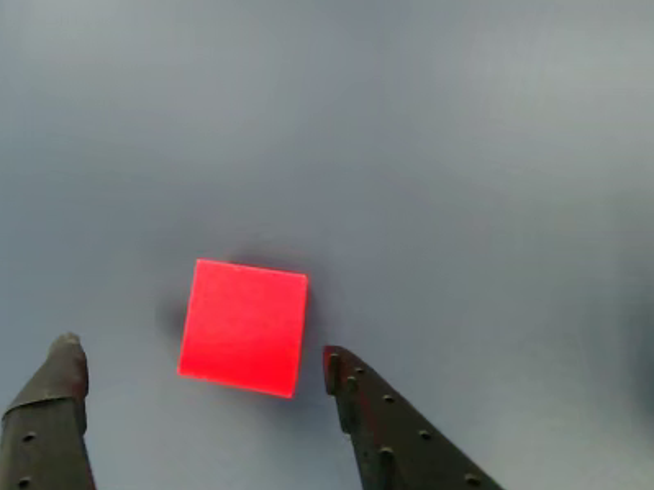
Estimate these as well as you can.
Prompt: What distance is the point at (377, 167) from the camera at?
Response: 169 mm.

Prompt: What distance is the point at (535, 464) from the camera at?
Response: 159 mm.

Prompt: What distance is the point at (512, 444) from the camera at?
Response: 159 mm.

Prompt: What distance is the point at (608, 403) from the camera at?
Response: 164 mm.

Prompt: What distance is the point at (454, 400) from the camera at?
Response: 160 mm.

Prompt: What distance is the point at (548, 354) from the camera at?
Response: 164 mm.

